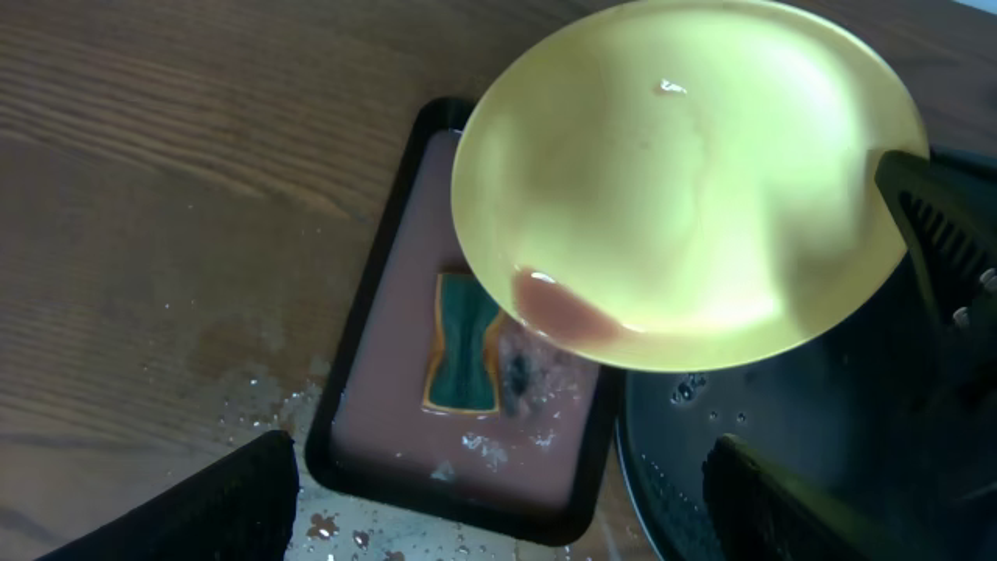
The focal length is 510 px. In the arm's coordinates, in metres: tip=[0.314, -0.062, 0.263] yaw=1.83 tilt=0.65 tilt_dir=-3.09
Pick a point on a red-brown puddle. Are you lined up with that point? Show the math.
Red-brown puddle: at (569, 306)
Spot straight below the gripper: (439, 395)
Offset right in the image ~ 0.053 m
Offset up in the image ~ 0.047 m
Image right, in the arm's axes = (cos(yaw), sin(yaw)) = (cos(1.83), sin(1.83)) = (-0.256, 0.967)
Image up, in the arm's axes = (-sin(yaw), cos(yaw)) = (-0.967, -0.256)
Move = offset right * image right + offset up * image up = 0.053 * (-0.256, 0.967) + 0.047 * (-0.967, -0.256) = (-0.059, 0.039) m
New position = tip + move = (0.314, -0.062) + (-0.059, 0.039) = (0.255, -0.023) m
Length of the move = sqrt((-0.059)**2 + 0.039**2) = 0.071 m
Lined up (within 0.02 m)? 0.071 >= 0.02, so no
